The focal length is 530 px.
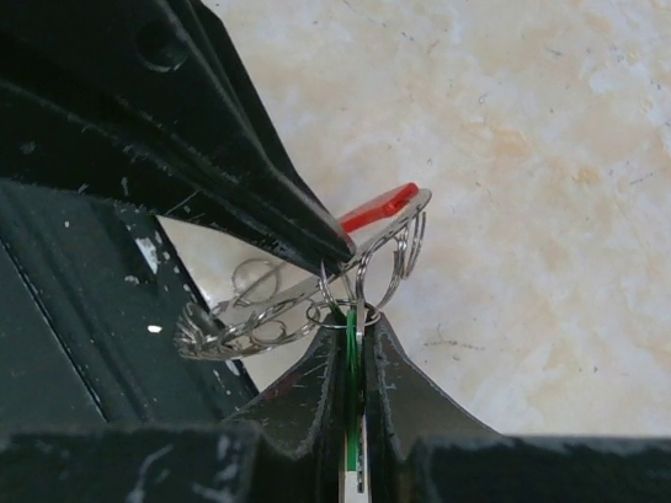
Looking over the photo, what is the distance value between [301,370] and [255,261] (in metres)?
0.171

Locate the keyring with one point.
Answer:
(408, 242)

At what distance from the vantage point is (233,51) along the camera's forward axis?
0.484 ft

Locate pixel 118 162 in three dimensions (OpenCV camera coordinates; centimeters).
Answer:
(-4.0, -1.6, 10.1)

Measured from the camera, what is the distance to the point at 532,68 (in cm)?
28.6

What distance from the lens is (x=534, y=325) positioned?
276 millimetres

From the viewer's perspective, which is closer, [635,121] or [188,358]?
[188,358]

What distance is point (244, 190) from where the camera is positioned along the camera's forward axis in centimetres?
11.9

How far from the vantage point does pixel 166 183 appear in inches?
4.28

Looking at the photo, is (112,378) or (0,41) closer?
(0,41)

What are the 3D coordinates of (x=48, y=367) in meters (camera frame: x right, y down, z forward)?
(-0.130, 0.052, 0.250)

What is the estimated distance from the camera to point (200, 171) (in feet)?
0.368

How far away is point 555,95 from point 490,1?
6.3 cm

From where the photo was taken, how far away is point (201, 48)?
12.5cm

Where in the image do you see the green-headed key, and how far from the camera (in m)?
(352, 379), 0.105 m

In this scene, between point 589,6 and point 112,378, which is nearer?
point 112,378

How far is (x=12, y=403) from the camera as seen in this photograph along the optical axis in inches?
9.74

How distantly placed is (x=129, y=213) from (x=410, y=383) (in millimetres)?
209

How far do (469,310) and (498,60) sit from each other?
0.137 metres
